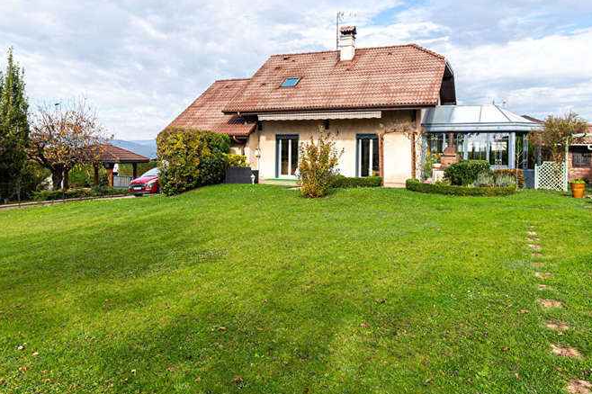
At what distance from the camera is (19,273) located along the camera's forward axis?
23.3 feet

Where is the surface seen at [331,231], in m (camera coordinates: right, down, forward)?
(0.81, 0.74, 10.21)

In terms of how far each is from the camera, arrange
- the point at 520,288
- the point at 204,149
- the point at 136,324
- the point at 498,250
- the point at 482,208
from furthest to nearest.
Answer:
the point at 204,149
the point at 482,208
the point at 498,250
the point at 520,288
the point at 136,324

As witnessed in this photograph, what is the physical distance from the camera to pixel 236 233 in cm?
1011

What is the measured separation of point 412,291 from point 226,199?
10.4 metres

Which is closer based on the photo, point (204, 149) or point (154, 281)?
point (154, 281)

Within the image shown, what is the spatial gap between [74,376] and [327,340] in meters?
2.44

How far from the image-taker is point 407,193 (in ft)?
54.1

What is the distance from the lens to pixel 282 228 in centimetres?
1060

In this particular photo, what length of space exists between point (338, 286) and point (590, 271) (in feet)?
13.2

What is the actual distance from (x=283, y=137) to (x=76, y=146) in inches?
526

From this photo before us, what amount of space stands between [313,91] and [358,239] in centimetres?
1254

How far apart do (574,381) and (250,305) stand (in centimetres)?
344

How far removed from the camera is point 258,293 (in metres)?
6.11

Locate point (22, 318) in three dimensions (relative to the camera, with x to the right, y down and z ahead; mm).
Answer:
(-3333, 1436, 5230)

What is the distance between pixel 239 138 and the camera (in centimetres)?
2170

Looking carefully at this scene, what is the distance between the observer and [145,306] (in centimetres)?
566

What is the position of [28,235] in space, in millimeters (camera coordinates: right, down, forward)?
(-6756, 899, 10574)

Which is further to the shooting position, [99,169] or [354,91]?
[99,169]

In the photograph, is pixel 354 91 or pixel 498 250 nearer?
pixel 498 250

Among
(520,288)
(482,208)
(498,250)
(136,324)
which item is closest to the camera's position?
(136,324)

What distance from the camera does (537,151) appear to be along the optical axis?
2204cm

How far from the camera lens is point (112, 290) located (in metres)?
6.30
